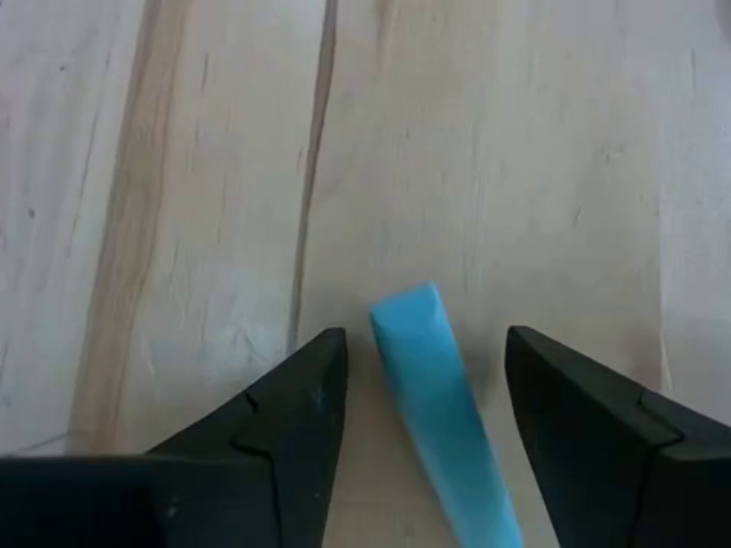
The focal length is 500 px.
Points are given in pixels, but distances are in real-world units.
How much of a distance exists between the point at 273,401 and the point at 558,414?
49 mm

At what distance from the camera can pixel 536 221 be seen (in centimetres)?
11.7

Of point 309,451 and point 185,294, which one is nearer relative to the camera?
point 309,451

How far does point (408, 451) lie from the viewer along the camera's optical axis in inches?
4.27

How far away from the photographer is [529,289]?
0.376 ft

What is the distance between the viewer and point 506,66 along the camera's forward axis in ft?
0.403

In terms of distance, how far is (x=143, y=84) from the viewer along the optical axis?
0.118 metres

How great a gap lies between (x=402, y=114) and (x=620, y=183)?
5.6 centimetres

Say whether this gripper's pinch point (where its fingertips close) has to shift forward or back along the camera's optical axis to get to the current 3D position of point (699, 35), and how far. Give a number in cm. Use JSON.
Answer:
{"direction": "forward", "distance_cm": 1.8}

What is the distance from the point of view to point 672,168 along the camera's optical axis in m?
0.121

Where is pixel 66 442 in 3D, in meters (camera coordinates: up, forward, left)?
(-0.035, 0.106, 0.062)

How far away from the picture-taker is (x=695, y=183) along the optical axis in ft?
0.395

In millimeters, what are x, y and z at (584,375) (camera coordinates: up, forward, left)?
(-17, 82, -37)

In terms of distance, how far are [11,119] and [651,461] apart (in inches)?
5.56

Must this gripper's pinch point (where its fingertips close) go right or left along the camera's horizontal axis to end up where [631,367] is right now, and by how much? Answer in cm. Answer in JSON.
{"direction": "right", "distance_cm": 4.7}

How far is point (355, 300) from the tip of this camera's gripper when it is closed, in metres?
0.022

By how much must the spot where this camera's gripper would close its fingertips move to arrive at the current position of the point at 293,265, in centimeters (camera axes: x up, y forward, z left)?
(2.0, 0.5, 3.2)

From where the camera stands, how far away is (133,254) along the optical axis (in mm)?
112

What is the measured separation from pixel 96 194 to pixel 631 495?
0.386ft

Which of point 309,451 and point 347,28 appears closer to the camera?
point 309,451

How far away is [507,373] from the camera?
10.8 centimetres

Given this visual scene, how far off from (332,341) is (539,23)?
9.7 centimetres

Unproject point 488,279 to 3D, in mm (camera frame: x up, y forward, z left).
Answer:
(-1, 115, -29)
